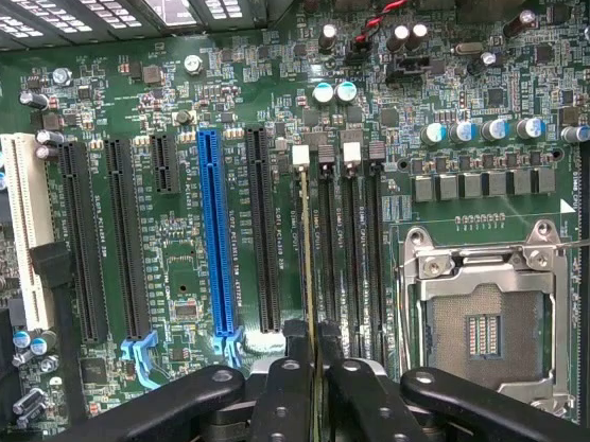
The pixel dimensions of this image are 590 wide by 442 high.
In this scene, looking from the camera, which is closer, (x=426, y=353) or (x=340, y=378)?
(x=340, y=378)

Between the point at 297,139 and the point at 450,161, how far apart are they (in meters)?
0.068

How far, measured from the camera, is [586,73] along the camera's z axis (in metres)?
0.179

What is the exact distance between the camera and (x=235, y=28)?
0.176m

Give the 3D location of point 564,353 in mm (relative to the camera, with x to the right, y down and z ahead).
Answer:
(122, 60, 193)

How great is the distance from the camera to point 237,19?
16.7 centimetres

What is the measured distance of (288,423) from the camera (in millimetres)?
81

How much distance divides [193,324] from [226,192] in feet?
0.210

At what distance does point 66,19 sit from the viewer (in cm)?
15.1

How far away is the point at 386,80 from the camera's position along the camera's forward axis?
18.0cm

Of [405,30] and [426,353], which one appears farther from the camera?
[426,353]

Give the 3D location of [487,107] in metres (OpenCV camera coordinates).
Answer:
(0.083, -0.049, 0.181)

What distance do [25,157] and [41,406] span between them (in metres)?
0.121

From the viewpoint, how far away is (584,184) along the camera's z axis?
0.606ft

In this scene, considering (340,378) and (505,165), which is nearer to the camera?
(340,378)

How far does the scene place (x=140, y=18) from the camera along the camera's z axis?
0.158m

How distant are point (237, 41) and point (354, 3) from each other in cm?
5.2
